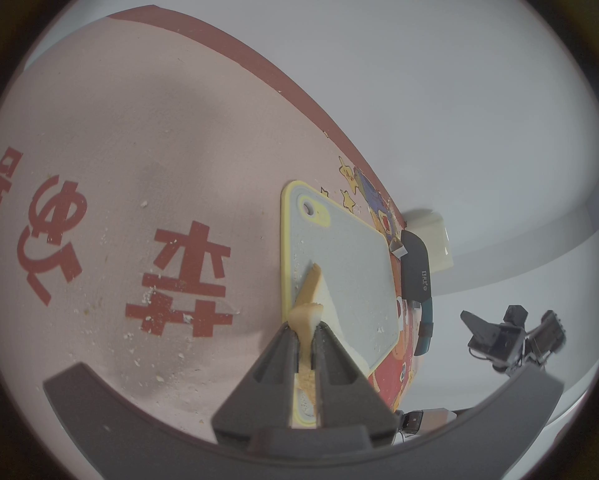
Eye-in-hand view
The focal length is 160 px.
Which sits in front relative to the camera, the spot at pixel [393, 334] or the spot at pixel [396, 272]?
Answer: The spot at pixel [393, 334], it seems.
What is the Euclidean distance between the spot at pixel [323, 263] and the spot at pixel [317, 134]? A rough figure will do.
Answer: About 21 centimeters.
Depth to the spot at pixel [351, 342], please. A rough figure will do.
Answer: Estimated at 13 centimeters.
